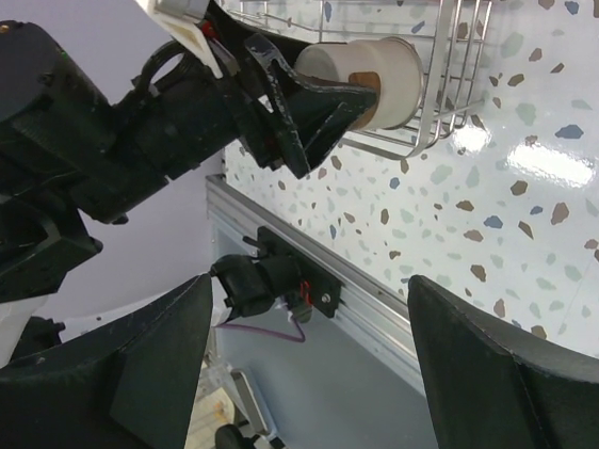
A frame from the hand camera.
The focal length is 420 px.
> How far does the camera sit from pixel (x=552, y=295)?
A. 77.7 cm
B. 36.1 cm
B.
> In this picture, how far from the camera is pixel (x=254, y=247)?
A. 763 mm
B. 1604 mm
A.
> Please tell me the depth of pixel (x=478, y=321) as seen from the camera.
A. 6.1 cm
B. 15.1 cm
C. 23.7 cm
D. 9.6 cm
D.
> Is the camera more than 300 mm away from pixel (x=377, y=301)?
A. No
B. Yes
B.
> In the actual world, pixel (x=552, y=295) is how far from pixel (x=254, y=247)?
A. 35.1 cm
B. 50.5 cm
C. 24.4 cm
B.
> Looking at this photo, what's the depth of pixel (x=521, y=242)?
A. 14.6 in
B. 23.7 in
A.
